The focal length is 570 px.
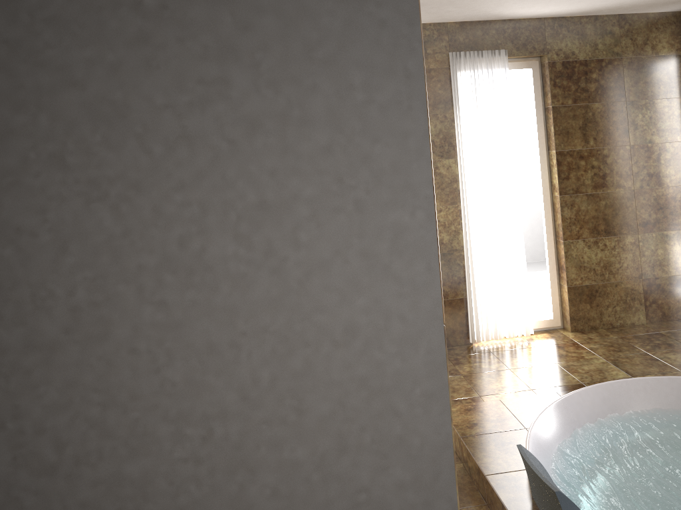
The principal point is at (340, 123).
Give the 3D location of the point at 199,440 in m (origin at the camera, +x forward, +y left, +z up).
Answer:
(0.49, 0.12, -0.27)

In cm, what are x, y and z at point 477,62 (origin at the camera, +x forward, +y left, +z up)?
(449, -107, 47)

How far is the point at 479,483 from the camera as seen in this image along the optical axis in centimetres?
257

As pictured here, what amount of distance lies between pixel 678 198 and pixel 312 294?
5010 millimetres

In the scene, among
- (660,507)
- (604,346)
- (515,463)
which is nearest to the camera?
(660,507)

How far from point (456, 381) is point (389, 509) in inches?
141

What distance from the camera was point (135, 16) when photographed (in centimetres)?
50

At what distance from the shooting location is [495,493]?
237 centimetres

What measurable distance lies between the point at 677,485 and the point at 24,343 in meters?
2.86

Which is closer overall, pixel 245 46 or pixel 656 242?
pixel 245 46

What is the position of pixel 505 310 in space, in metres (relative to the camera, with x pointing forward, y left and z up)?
(4.41, -1.26, -1.44)

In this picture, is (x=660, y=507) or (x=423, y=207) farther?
(x=660, y=507)

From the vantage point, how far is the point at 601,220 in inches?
180

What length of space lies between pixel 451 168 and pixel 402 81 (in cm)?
403

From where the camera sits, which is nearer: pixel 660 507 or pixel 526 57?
pixel 660 507

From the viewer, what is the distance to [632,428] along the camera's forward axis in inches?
113

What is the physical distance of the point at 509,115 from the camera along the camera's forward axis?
14.7 feet

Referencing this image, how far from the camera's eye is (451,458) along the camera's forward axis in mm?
516

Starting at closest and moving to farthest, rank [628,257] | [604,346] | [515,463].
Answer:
[515,463]
[604,346]
[628,257]

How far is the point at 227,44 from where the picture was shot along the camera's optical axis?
510 millimetres

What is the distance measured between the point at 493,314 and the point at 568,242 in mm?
831

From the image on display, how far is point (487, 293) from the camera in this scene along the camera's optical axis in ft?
14.4

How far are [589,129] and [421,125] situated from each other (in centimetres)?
450
